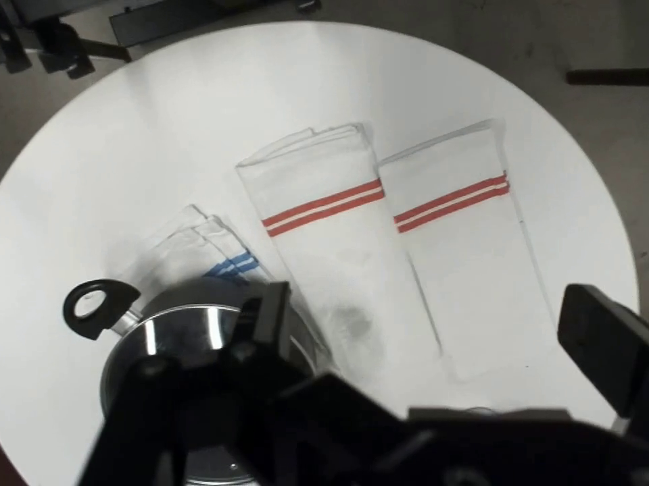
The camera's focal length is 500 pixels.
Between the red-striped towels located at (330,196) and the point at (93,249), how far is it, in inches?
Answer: 11.8 in
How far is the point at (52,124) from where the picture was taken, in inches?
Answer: 22.3 in
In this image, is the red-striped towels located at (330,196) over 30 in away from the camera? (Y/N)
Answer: N
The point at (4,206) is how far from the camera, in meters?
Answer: 0.596 m
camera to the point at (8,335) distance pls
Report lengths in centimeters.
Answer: 65.4 cm
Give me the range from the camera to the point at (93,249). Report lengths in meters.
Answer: 0.617 m
